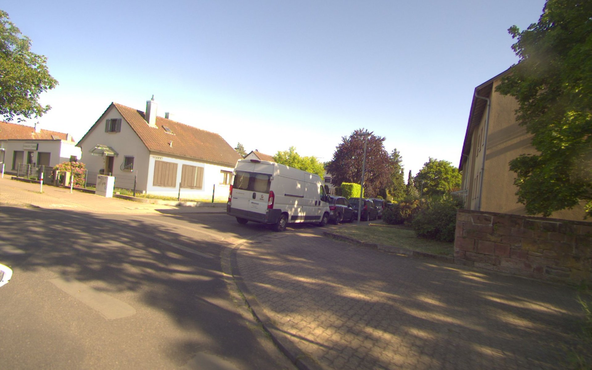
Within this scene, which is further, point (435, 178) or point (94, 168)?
point (435, 178)

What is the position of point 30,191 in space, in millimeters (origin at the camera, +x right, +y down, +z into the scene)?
(-13930, -87, 15911)

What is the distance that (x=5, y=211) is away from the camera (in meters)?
9.23

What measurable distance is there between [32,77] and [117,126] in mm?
7772

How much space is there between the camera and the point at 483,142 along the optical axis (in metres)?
16.8

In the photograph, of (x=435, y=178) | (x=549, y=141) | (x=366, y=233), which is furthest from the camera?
(x=435, y=178)

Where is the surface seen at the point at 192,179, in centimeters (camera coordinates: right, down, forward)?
(-798, -99, 2322)

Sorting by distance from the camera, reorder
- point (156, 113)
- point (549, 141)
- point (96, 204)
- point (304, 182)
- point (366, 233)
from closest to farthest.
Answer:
point (549, 141) → point (366, 233) → point (304, 182) → point (96, 204) → point (156, 113)

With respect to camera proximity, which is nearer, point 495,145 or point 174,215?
point 174,215

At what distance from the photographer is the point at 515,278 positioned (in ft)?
23.2

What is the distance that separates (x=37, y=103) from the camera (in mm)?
15088

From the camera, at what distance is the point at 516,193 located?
11.5 m

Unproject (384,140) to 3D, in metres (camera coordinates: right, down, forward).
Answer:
(14.47, -8.35, 50.29)

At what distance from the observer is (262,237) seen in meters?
9.57

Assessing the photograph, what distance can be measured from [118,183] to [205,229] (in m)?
15.0

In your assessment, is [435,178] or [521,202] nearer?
[521,202]

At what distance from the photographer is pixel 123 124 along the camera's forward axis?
21.4 m

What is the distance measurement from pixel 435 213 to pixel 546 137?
393cm

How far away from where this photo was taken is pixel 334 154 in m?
50.2

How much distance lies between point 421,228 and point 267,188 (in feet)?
18.2

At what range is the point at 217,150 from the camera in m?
26.7

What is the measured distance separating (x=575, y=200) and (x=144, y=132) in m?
22.6

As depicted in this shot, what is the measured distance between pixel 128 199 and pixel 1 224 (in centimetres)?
877
